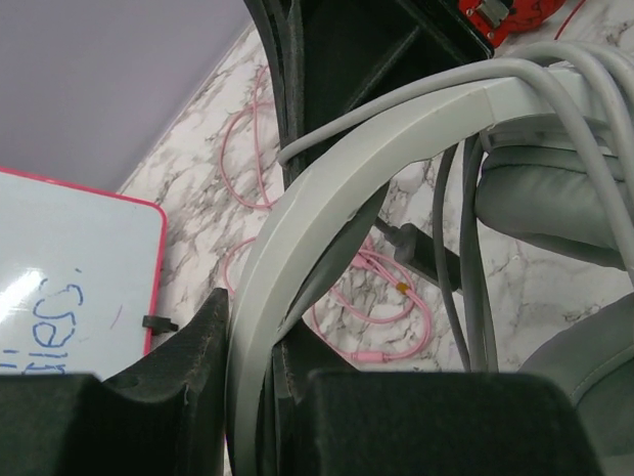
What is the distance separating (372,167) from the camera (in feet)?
0.311

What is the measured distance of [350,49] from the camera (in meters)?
0.154

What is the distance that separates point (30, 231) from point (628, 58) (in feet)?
1.743

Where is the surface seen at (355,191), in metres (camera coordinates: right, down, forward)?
(0.008, -0.010, 0.095)

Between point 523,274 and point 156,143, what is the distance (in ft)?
1.775

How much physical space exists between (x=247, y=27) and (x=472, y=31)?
2.221 feet

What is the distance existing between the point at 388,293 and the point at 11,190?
432 mm

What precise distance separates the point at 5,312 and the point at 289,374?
47.1cm

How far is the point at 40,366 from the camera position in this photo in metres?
0.421

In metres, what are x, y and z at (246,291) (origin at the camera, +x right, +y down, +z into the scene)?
(-0.016, 0.012, 0.096)

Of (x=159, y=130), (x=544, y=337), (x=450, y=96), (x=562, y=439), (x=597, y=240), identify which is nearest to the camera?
(x=562, y=439)

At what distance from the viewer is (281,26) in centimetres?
14.8

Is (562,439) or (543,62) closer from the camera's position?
(562,439)

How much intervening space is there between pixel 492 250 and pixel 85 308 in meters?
0.429

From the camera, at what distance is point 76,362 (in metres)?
0.439

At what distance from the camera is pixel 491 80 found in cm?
10.2

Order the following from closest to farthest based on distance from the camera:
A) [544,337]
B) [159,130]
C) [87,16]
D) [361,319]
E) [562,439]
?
1. [562,439]
2. [544,337]
3. [361,319]
4. [87,16]
5. [159,130]

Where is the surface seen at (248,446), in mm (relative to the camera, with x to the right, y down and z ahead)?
(-15, 46, 96)

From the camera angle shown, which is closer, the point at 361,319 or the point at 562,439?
the point at 562,439

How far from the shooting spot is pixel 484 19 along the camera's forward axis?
0.149m

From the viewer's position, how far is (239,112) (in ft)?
2.123

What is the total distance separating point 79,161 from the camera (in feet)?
1.973

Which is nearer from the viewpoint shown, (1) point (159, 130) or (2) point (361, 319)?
(2) point (361, 319)
